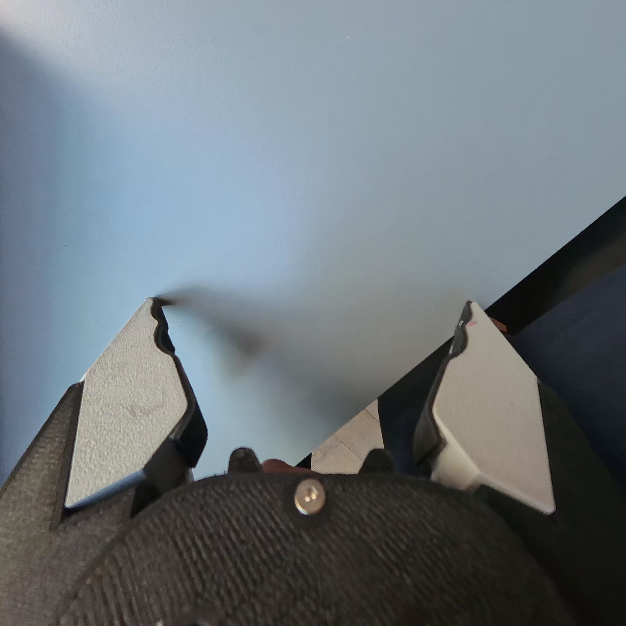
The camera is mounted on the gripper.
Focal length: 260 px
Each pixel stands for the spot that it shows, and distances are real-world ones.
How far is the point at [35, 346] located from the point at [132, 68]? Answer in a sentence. The actual distance between the point at [35, 346] and the point at [132, 68] is close to 147 mm.
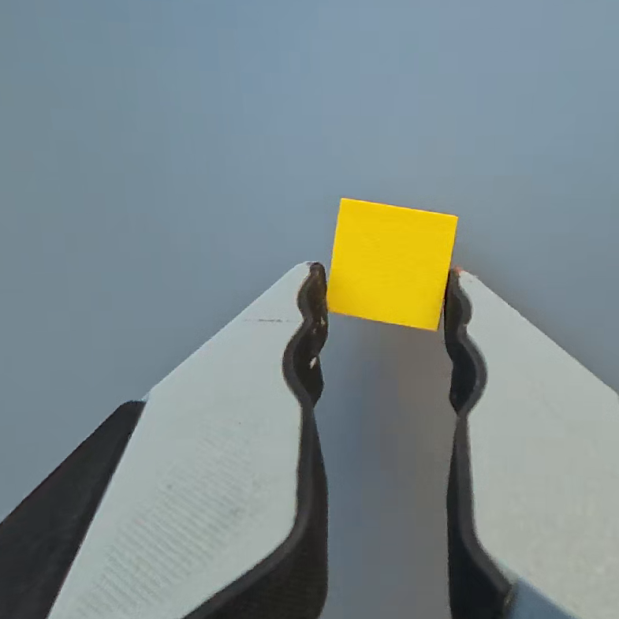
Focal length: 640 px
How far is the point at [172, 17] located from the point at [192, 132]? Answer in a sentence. The actual distance between the point at [172, 17] and the point at [192, 132] is close to 32 mm.
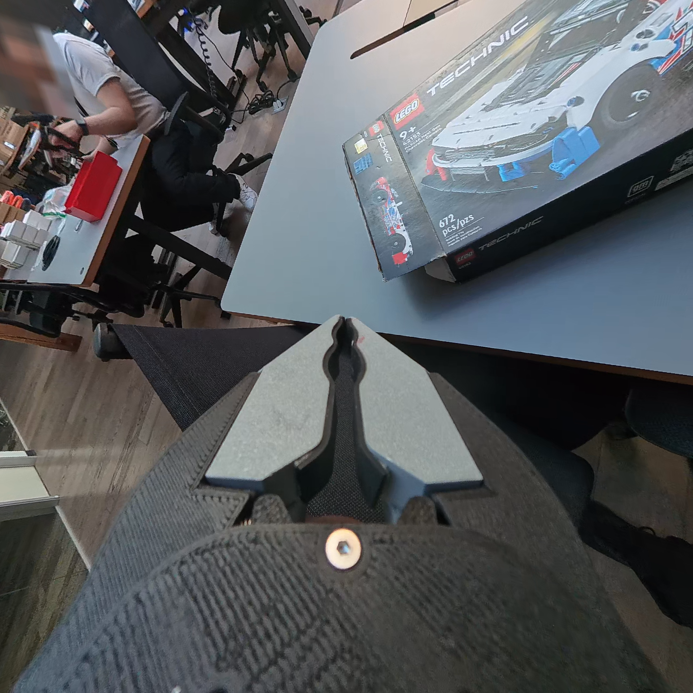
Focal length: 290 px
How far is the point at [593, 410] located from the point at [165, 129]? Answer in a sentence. The actual distance between the point at [593, 410] and the point at [165, 129] is close to 2065 mm.
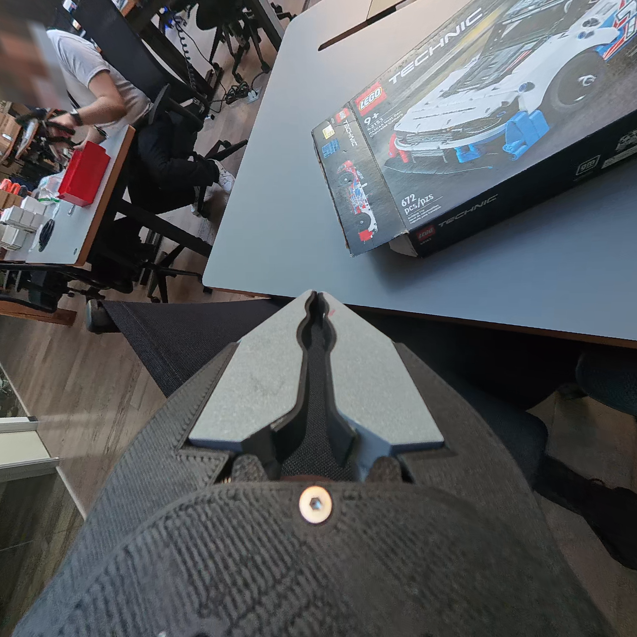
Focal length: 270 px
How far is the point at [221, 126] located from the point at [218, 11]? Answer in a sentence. The actual distance between the point at [221, 126] and the point at [218, 11] is close to 719 mm.
